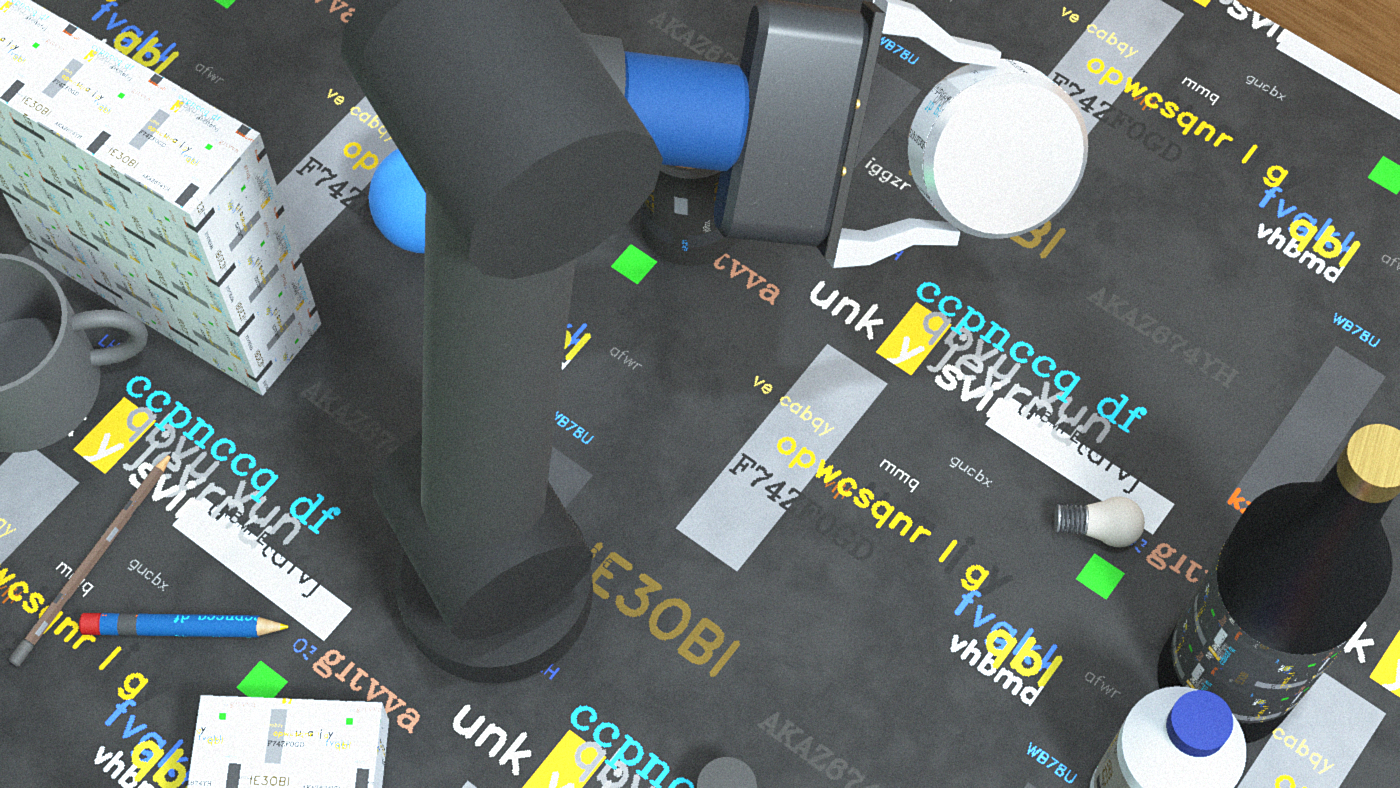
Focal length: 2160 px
1. Is the camera closer to the bottle at <1290, 587> than to pixel <840, 385>?
Yes
2. Please compare the can at <997, 149> and pixel <186, 71> and say which is nearer to the camera.
can at <997, 149>
3. How far off is the box at <149, 197> from whoever took this picture (centimeters)?
110.3
4. pixel <832, 161> vs pixel <879, 642>, which is further away
pixel <879, 642>
5. How far apart, point to point, are the bottle at <1290, 587> and the box at <149, 197> (centimeters)?
59.6
